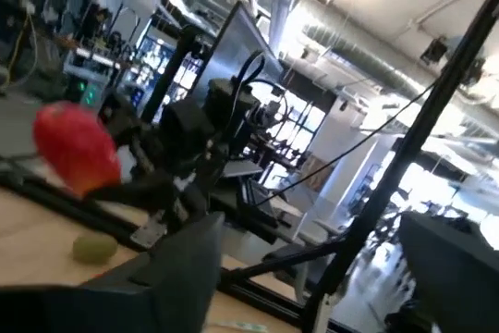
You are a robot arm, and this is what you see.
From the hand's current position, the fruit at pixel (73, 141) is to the left.
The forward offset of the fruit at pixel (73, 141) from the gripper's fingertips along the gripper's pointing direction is 123 mm.
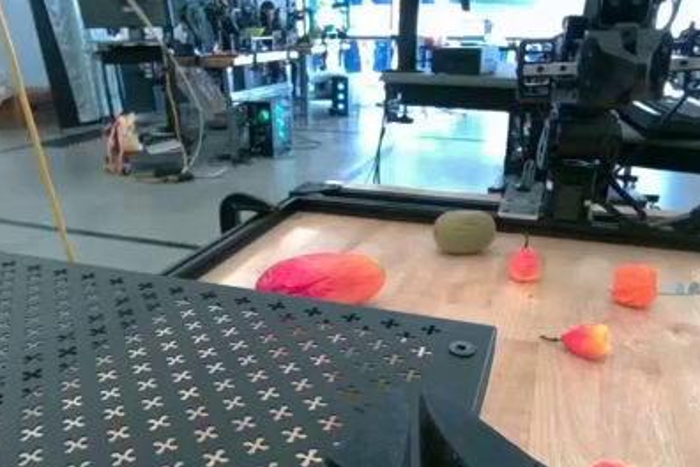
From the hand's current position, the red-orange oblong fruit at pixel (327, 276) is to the left.
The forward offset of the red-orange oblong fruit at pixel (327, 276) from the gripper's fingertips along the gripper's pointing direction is 385 mm.
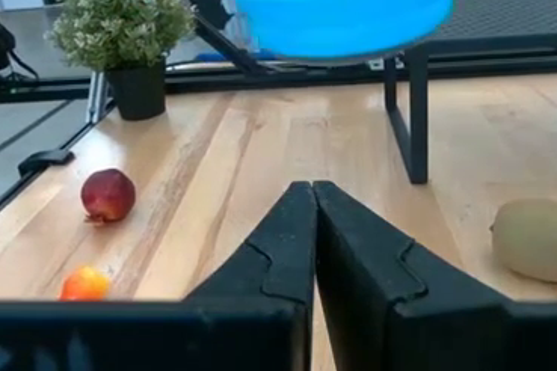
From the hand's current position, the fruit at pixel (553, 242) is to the right.
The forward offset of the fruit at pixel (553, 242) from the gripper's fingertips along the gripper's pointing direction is 166 mm.
